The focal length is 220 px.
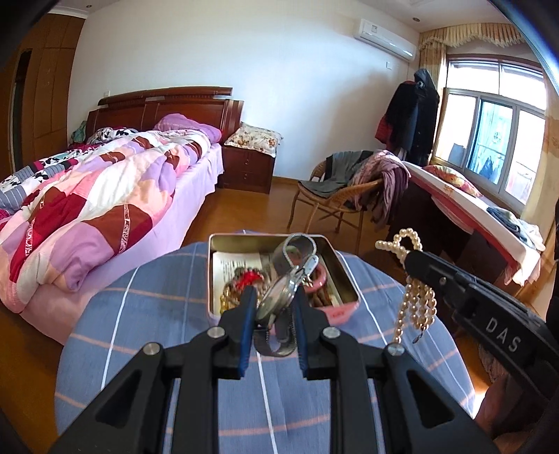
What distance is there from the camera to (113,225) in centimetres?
46.5

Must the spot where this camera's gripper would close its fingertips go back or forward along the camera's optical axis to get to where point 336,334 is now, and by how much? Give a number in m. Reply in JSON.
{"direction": "back", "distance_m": 0.055}

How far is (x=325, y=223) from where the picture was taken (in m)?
1.80

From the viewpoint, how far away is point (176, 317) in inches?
9.58

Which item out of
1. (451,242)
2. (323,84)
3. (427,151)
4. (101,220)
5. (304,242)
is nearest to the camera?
(304,242)

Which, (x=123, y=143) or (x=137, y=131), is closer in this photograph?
(x=123, y=143)

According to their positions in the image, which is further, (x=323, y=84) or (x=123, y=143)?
(x=323, y=84)

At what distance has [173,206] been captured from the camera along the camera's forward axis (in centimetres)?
88.3

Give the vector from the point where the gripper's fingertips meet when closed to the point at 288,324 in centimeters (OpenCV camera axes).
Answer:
(0.9, 1.4, -1.8)

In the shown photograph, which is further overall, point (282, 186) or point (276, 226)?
point (282, 186)

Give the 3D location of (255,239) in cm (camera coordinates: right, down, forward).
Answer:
(-2.8, 0.3, 34.7)

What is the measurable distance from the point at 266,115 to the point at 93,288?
88.29 inches

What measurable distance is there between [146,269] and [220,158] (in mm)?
1808

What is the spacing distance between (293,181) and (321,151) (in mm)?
484

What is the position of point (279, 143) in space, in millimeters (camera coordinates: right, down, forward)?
(77, -1055, 2228)

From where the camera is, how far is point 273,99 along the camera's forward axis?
1.96 metres

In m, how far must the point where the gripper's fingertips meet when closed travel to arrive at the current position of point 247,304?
0.03

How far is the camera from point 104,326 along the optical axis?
0.629 ft

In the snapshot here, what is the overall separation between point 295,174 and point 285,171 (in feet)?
0.40

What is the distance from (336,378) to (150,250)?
76.8 cm

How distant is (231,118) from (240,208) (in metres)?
0.95

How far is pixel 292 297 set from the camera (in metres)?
0.11

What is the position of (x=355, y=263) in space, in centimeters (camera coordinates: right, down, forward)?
(16.0, 5.0, 39.2)

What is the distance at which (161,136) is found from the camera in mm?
1441

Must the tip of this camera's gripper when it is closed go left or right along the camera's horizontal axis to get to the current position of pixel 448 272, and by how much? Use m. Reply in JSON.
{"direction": "right", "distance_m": 0.105}

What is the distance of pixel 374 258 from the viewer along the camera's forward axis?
59.15 inches

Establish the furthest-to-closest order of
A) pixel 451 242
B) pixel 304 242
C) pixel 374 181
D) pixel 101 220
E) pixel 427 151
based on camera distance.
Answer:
pixel 427 151 > pixel 451 242 > pixel 374 181 > pixel 101 220 > pixel 304 242
